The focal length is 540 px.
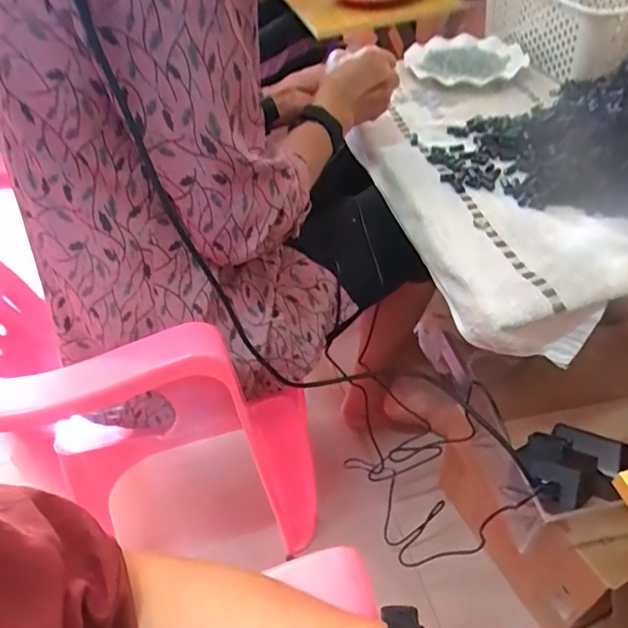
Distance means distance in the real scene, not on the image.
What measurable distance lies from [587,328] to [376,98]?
1.172 ft

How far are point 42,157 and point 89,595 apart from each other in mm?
327

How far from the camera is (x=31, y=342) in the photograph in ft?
2.397

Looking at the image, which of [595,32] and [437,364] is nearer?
[595,32]

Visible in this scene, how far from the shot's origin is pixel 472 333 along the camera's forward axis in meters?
0.525

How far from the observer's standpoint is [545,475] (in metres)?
0.574

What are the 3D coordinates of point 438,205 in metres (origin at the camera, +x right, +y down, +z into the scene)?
(0.140, -0.122, 0.611)

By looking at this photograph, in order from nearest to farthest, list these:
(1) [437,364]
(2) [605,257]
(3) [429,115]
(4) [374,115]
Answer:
(2) [605,257] → (4) [374,115] → (3) [429,115] → (1) [437,364]

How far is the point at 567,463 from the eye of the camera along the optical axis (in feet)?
1.876

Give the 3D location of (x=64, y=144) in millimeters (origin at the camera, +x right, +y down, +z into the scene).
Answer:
(-202, -137, 435)

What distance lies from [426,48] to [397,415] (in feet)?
1.993

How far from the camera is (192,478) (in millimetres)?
682

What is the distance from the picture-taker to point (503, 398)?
35.06 inches

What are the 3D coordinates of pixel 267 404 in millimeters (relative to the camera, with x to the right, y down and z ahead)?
(-59, 115, 679)

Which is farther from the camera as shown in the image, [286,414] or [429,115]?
[429,115]

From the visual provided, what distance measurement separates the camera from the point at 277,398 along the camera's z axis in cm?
68.0

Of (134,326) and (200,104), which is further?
(134,326)

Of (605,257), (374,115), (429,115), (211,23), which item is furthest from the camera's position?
(429,115)

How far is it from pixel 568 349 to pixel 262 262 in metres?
0.336

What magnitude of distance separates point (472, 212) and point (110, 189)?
0.380 metres

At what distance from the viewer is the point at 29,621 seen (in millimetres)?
234

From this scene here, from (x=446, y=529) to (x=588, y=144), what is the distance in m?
0.608

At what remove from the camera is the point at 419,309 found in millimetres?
766
